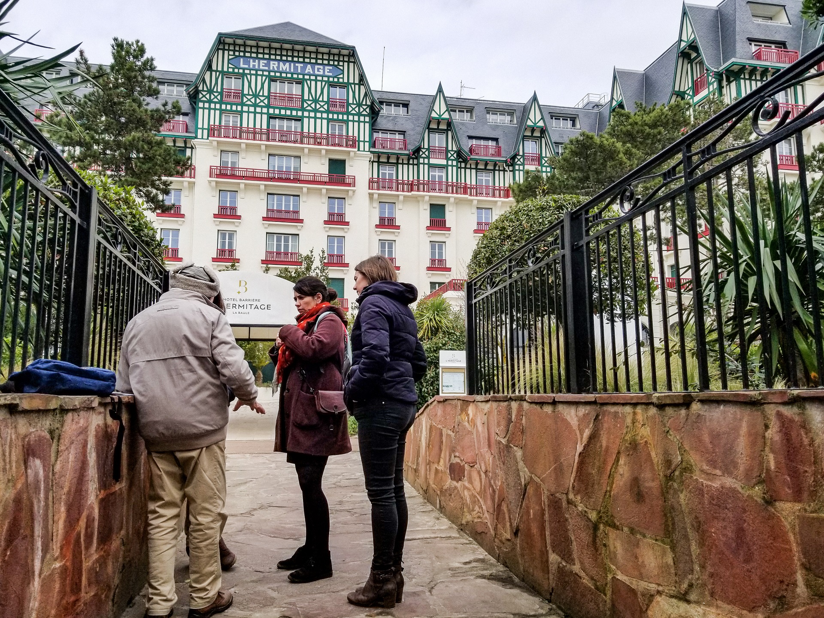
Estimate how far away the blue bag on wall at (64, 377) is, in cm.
236.9
